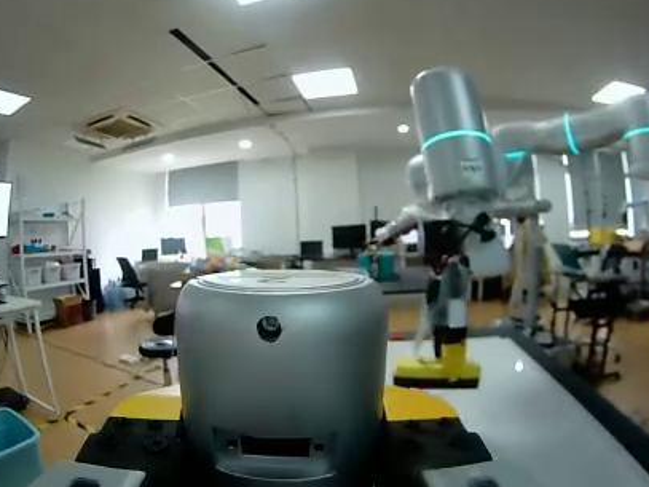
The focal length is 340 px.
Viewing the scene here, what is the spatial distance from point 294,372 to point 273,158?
5260 mm

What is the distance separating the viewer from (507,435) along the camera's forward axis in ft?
1.146

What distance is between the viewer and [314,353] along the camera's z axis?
6.6cm

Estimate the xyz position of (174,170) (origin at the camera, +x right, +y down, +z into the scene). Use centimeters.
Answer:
(-251.6, -125.5, 522.7)

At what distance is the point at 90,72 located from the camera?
219.9 centimetres

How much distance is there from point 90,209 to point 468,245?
5.547 meters

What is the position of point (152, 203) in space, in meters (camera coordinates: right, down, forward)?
(-3.107, -0.732, 5.538)

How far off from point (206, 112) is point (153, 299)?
2.598 m

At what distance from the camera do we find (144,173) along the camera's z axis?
5383 mm

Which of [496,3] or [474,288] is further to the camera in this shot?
[474,288]

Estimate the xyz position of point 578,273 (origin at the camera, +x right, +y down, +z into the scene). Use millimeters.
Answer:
(1824, 212, 1909)

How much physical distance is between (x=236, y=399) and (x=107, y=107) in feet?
13.407

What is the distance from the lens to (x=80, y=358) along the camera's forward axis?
7.734 ft

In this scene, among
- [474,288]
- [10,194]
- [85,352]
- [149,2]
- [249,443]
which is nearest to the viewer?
[249,443]

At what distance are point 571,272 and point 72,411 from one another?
3.484 m

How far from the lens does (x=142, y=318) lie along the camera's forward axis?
4.102 meters

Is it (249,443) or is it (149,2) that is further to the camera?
(149,2)

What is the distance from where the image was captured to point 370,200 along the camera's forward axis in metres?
5.001

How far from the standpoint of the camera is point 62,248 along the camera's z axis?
11.951 feet

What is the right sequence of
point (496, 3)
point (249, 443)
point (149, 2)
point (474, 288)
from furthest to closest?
1. point (474, 288)
2. point (496, 3)
3. point (149, 2)
4. point (249, 443)

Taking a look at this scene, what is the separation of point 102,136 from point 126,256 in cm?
212.1

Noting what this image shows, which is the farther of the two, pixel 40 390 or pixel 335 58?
pixel 335 58

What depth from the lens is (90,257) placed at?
4261 mm
